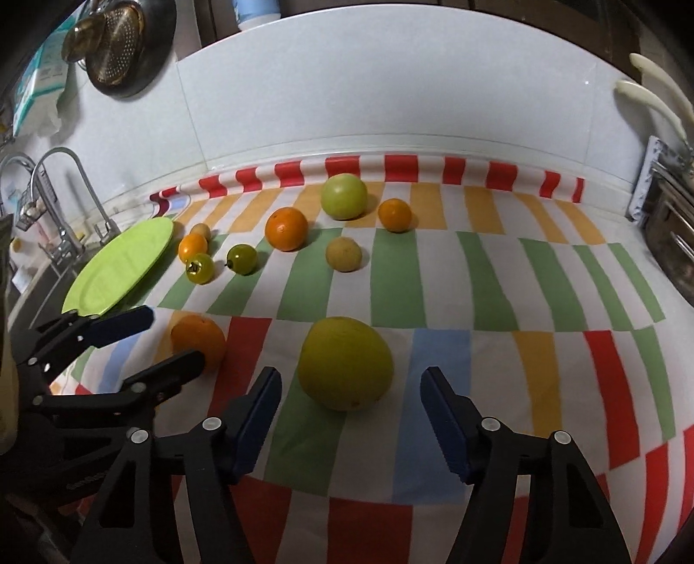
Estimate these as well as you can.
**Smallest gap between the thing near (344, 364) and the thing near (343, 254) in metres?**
about 0.079 metres

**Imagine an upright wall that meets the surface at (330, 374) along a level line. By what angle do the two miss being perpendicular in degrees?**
about 36 degrees

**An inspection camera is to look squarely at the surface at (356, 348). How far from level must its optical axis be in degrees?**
about 71 degrees

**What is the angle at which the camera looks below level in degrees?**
about 45 degrees

